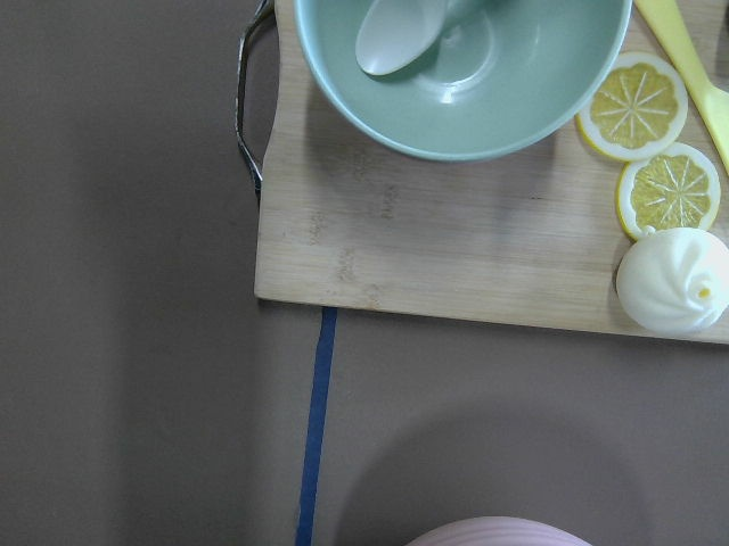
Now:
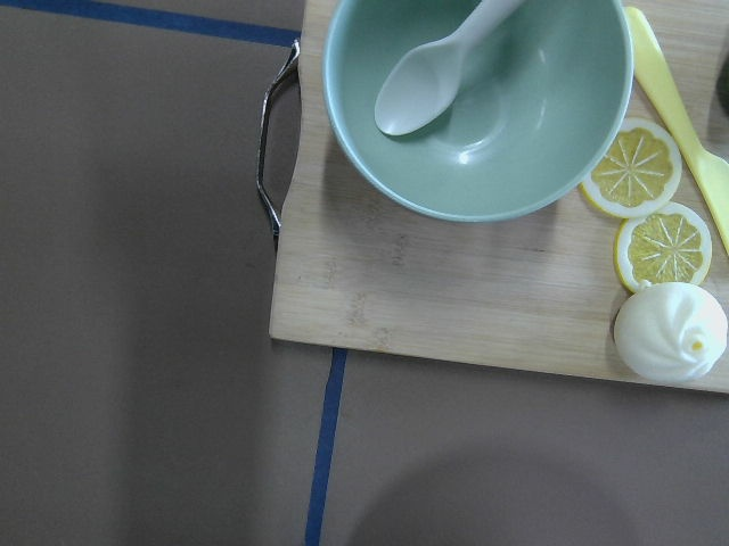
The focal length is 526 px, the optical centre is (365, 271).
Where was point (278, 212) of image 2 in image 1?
[259, 164]
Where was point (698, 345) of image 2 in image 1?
[705, 292]
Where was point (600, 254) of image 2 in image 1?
[601, 200]
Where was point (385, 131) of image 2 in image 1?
[367, 71]
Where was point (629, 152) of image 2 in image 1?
[631, 90]
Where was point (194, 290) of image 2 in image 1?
[175, 251]
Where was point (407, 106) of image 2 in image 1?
[390, 42]
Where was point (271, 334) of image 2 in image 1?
[257, 294]
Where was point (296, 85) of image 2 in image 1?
[274, 28]
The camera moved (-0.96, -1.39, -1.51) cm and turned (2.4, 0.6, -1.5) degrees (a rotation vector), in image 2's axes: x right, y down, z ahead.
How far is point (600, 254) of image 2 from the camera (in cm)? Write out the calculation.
Match in image 1: (601, 200)
Lens distortion: small
Corrected for the turn = (601, 200) rotated by (-2.4, -0.6, 1.5) degrees = (595, 229)
Disparity in y = 229 - 254 = -25 px
Pixels from centre = 229 - 271 = -42 px
Depth = (focal length × move down - pixels from centre × move ahead) / disparity = (526 × (-1.39) - (-42) × (-1.51)) / (-25) = (-731.14 - 63.42) / (-25) = -794.56 / (-25) = 31.8 cm
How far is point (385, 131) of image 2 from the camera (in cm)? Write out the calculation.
Match in image 1: (367, 71)
Lens distortion: small
Corrected for the turn = (367, 71) rotated by (-2.4, -0.6, 1.5) degrees = (366, 96)
Disparity in y = 96 - 131 = -35 px
Pixels from centre = 96 - 271 = -175 px
Depth = (focal length × move down - pixels from centre × move ahead) / disparity = (526 × (-1.39) - (-175) × (-1.51)) / (-35) = (-731.14 - 264.25) / (-35) = -995.39 / (-35) = 28.4 cm
